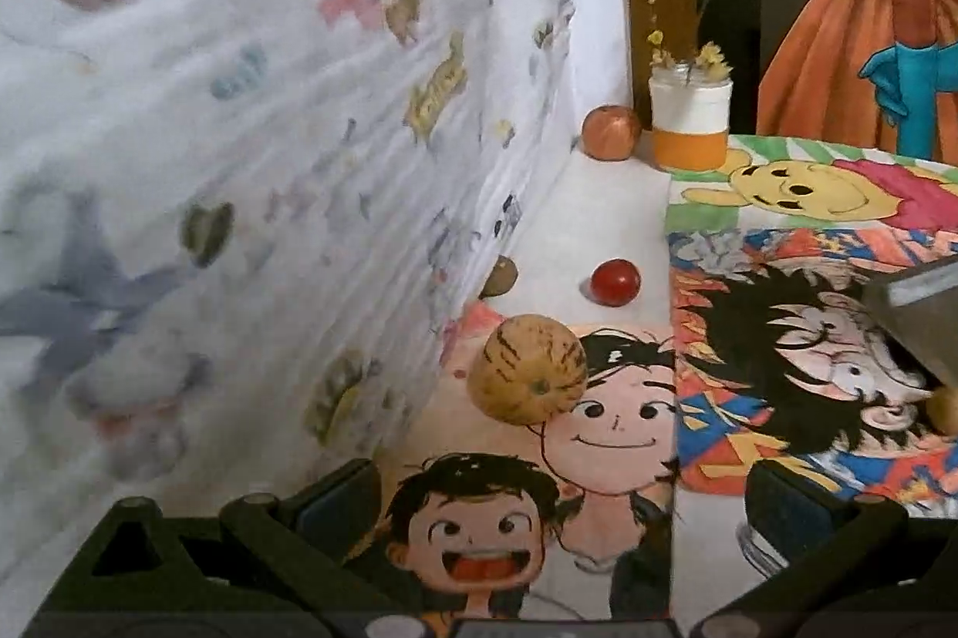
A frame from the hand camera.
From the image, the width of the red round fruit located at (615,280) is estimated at 3.2cm.
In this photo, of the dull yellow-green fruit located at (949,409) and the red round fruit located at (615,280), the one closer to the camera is the dull yellow-green fruit.
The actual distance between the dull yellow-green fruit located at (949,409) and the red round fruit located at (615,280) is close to 21.3cm.
